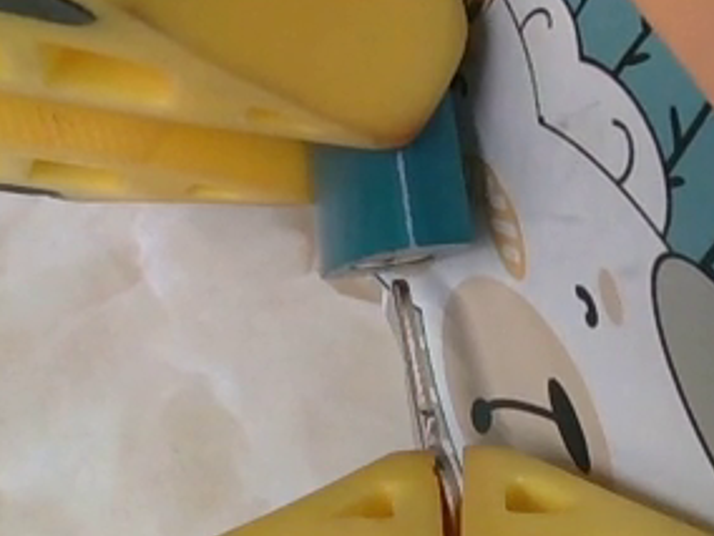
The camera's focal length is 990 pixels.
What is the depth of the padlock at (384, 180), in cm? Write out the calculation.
True size ≈ 1.6 cm
Endpoints: (316, 194), (472, 164)
Size in pixels = √((472 − 316)² + (194 − 164)²) = 159 px
Depth = focal length × true size ÷ size in pixels = 990 × 1.6 ÷ 159 = 10.0 cm
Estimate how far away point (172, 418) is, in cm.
17.7
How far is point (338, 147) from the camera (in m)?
0.100
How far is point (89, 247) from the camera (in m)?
0.199
